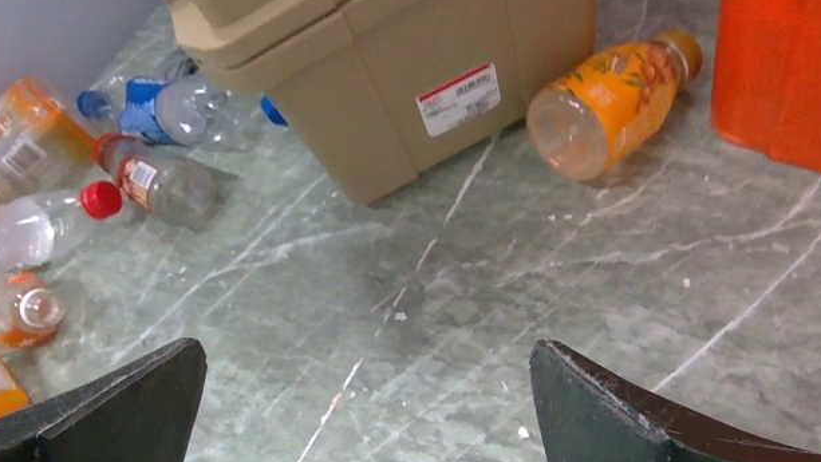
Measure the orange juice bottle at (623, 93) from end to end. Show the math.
Physical span: about 12.7 cm
Edges: (540, 154), (697, 40)
Span in pixels = sqrt((697 - 540)^2 + (154 - 40)^2) = 194 px
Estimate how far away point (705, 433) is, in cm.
8.4
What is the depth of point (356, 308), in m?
0.412
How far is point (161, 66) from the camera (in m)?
0.621
